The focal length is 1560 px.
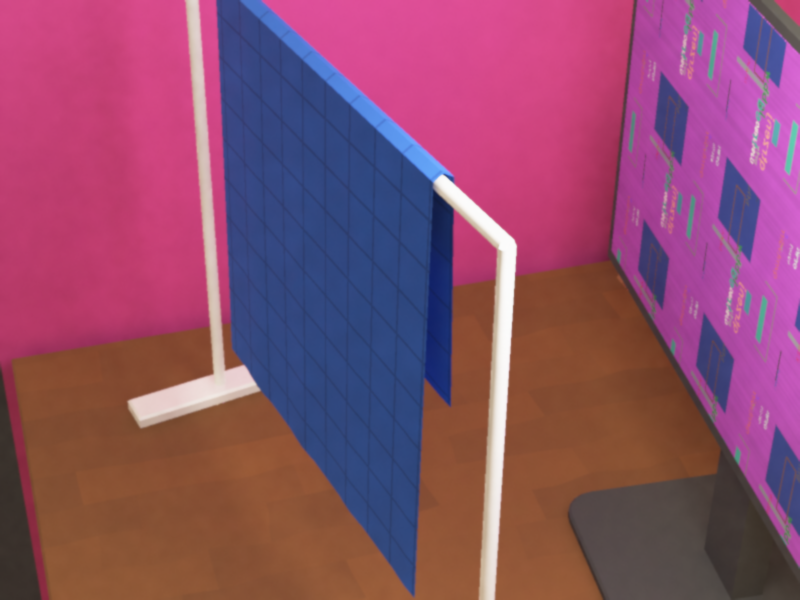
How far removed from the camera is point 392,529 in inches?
41.19

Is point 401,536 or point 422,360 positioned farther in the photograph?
point 401,536

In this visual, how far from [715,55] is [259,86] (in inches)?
12.13

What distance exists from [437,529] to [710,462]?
0.801 feet

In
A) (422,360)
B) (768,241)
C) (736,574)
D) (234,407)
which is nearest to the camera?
(422,360)

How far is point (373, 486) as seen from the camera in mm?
1058

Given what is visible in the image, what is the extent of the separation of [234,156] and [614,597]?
43.2 centimetres

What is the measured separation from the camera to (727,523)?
1153 millimetres

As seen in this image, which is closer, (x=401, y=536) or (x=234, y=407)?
(x=401, y=536)

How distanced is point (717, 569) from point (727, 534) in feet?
0.138

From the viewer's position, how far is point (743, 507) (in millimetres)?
1119

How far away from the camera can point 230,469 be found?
1294mm

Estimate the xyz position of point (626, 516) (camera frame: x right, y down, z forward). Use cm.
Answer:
(17.9, 17.1, 123.7)

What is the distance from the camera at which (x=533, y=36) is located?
140.5cm

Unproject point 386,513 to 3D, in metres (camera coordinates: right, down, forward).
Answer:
(-0.009, 0.143, 1.049)

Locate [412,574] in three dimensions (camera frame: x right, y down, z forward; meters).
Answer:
(0.008, 0.182, 1.034)

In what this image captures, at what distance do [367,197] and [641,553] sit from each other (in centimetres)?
41.8

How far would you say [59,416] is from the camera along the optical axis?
1.348m

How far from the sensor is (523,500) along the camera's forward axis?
1266 mm

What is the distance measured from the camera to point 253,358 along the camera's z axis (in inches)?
47.98

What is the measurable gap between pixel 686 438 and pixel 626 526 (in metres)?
0.137

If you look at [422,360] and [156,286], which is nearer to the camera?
[422,360]

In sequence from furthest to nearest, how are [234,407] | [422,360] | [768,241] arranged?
[234,407]
[768,241]
[422,360]
